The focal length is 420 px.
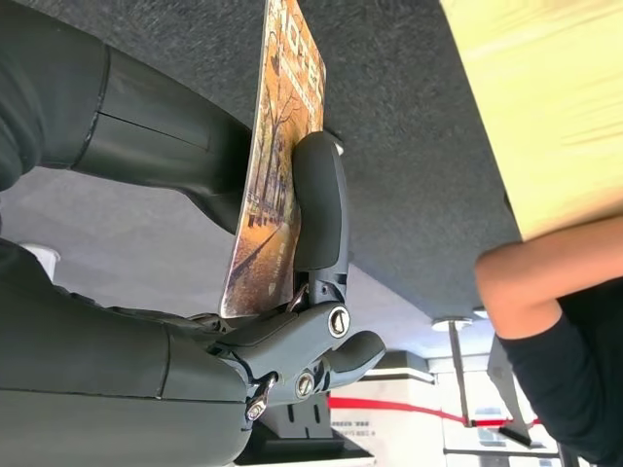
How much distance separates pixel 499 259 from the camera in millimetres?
582

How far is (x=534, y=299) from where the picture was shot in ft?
1.872

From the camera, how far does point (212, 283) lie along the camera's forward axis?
3311 millimetres

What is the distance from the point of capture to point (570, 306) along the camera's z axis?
75.2 cm

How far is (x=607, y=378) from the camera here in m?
0.689

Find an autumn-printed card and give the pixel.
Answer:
(274, 164)

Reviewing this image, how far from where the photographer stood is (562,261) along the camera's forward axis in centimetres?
51.3

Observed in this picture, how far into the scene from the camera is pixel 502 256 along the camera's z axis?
58.0cm

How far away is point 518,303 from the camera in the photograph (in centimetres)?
58.5
